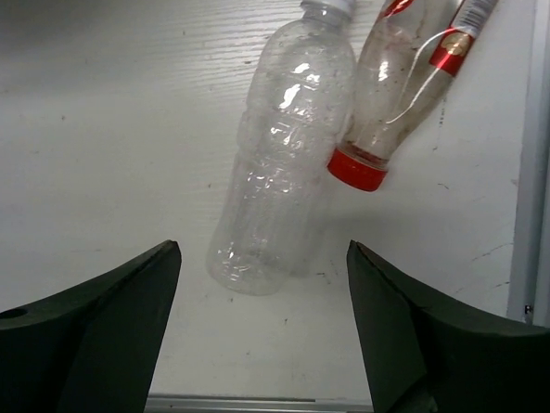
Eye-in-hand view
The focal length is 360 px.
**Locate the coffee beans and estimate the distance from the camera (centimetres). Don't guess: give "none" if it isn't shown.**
none

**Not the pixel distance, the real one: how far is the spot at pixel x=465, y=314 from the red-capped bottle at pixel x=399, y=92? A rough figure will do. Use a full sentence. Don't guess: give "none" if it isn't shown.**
Measured point to point, the spot at pixel x=465, y=314 and the red-capped bottle at pixel x=399, y=92 are 17 cm apart.

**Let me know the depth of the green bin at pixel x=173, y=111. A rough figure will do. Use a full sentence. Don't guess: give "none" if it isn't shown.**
none

